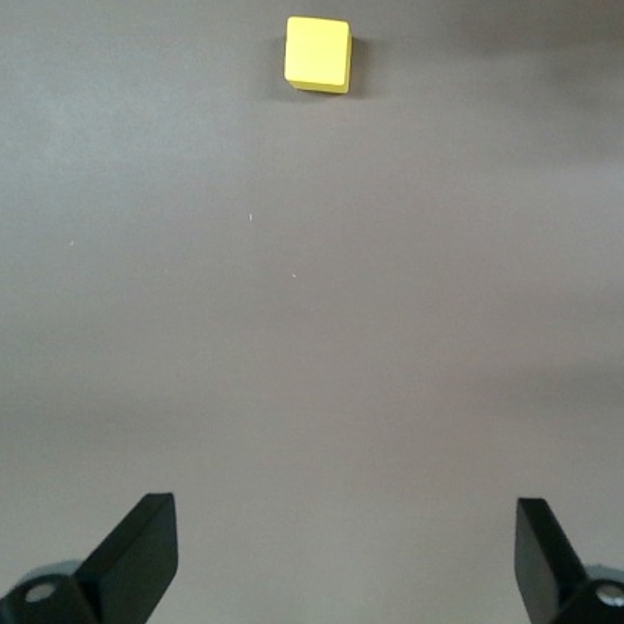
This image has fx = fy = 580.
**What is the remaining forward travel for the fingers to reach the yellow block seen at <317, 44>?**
13.2 in

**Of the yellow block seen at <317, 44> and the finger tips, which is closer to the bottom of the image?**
the finger tips

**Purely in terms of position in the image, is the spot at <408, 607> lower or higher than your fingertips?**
lower

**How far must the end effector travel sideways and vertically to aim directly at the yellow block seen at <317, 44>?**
1.8 in to the left, 9.2 in up

